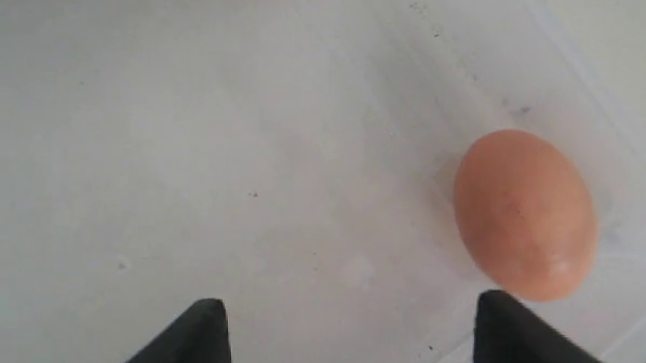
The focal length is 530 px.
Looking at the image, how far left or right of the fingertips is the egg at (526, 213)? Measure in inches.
2.2 in to the right
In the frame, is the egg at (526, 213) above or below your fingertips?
above
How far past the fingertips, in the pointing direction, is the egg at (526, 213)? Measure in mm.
about 50 mm
